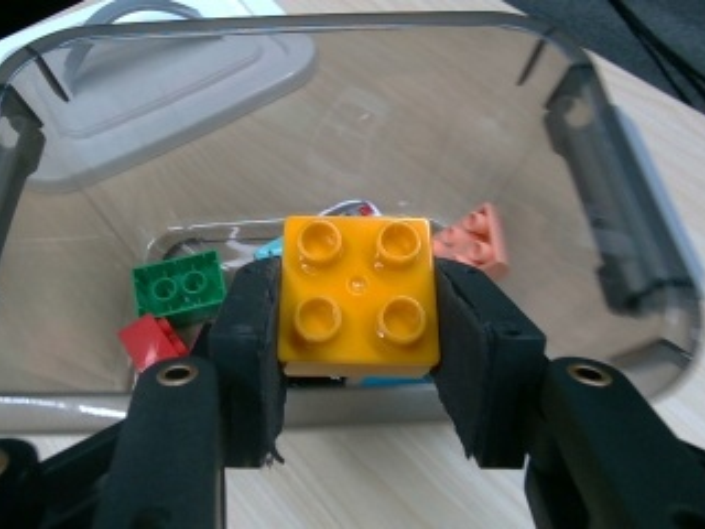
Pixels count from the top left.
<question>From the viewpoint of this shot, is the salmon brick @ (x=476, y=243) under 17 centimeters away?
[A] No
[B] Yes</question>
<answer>[A]</answer>
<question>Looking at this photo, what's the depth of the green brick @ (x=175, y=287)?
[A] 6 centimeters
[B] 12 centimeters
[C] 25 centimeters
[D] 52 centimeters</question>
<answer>[C]</answer>
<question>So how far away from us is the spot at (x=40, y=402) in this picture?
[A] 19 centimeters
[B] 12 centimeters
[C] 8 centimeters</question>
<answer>[B]</answer>
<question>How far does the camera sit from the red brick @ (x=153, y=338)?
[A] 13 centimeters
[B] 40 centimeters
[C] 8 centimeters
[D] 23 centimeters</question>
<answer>[D]</answer>
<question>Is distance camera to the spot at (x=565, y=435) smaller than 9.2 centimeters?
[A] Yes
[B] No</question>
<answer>[A]</answer>
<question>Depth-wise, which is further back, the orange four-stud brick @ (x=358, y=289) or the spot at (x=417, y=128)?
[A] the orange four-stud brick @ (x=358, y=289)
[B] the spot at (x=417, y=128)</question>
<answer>[B]</answer>
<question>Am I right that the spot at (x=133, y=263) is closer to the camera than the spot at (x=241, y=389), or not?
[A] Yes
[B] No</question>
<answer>[B]</answer>
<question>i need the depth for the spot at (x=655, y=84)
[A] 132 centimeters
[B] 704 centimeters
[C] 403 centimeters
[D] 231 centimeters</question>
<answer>[A]</answer>
